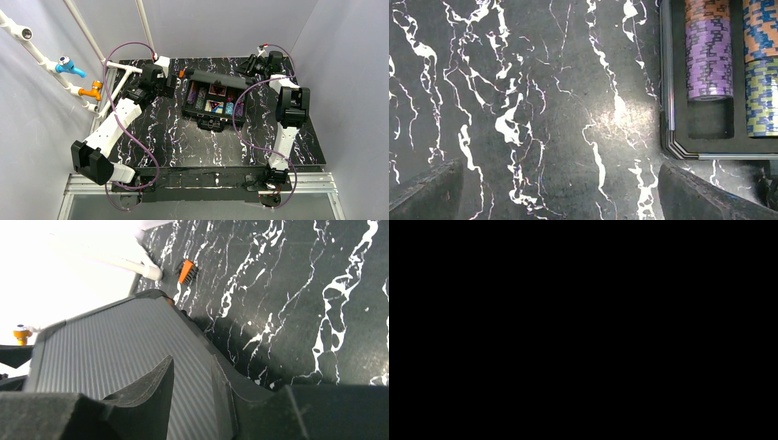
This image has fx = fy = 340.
How far does the poker chip stacks @ (709, 46) lie from the point of view of this shot? [cm] Return JSON.
Answer:
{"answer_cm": 30.8}
I want to know how far the spot at pixel (522, 19) is from the camera. [cm] Return JSON.
Answer:
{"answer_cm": 39.6}
How far back is the spot at pixel (443, 47) relative to the black case @ (666, 93), as seen by the camera? [cm] Return JSON.
Answer:
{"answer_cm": 6.8}
